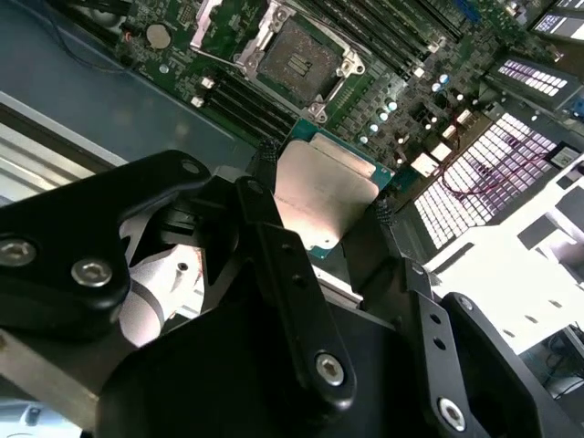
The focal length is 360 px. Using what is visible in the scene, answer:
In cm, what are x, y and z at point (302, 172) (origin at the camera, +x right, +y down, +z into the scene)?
(0.5, -1.8, 14.0)

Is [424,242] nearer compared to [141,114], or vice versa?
[424,242]

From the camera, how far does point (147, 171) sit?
0.095 meters

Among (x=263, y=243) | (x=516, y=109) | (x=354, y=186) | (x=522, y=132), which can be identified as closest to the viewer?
(x=263, y=243)

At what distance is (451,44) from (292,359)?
0.336 meters

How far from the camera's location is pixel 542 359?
76.69 inches

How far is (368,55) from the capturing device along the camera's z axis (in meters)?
0.318

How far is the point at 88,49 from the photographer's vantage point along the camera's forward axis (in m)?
0.323

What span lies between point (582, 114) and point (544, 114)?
0.098 feet

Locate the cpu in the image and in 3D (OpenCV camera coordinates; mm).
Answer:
[321, 195], at (13, -9, 146)

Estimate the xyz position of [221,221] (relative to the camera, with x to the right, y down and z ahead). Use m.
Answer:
(-0.020, 0.001, 0.106)

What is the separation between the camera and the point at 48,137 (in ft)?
0.678

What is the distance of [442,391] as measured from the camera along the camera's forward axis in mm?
70

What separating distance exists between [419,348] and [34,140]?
0.230 metres

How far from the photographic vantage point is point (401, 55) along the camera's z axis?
31.4 cm

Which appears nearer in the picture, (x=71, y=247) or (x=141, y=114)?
(x=71, y=247)

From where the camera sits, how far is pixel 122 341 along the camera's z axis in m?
0.064

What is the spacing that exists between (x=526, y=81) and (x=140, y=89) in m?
0.324
